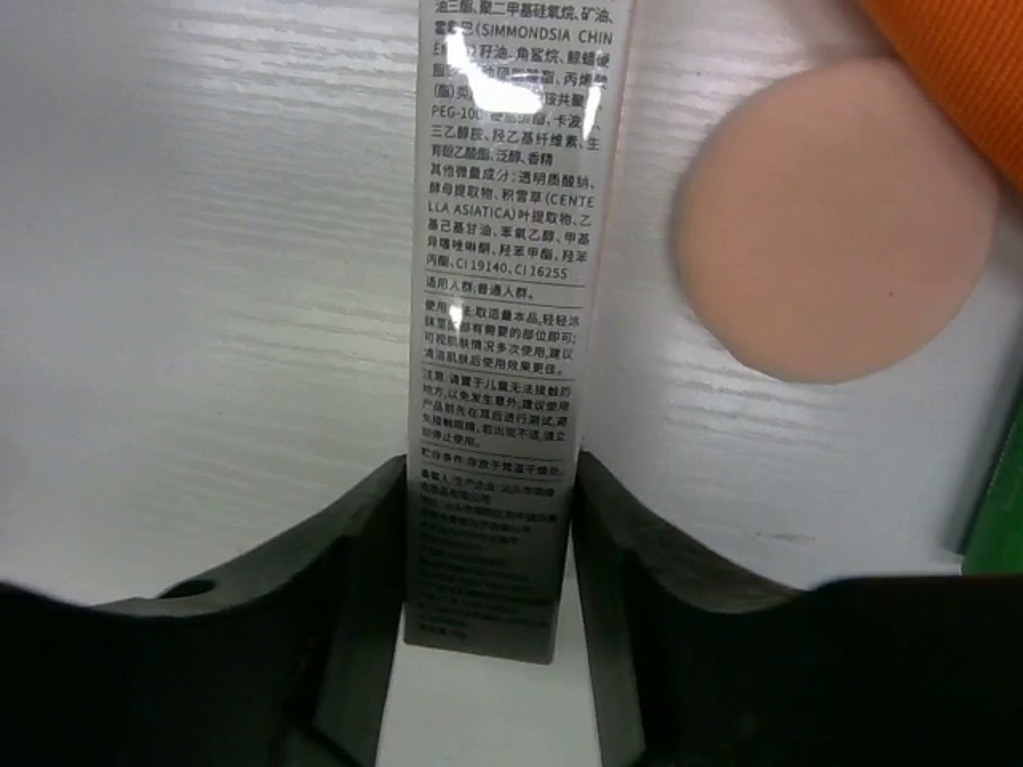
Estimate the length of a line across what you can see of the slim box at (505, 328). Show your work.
True span ≈ 3.1 cm
Endpoints: (411, 326), (587, 331)
Span in pixels = √((587 − 411)² + (331 − 326)²) = 176 px
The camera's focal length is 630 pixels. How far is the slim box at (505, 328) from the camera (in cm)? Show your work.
Distance from the camera = focal length × true span / span in pixels = 630 × 3.1 / 176 = 11.1 cm
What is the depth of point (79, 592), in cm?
17.8
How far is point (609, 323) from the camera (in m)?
0.139
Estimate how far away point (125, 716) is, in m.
0.047
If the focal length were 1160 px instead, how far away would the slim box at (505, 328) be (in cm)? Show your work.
Distance from the camera = focal length × true span / span in pixels = 1160 × 3.1 / 176 = 20.4 cm
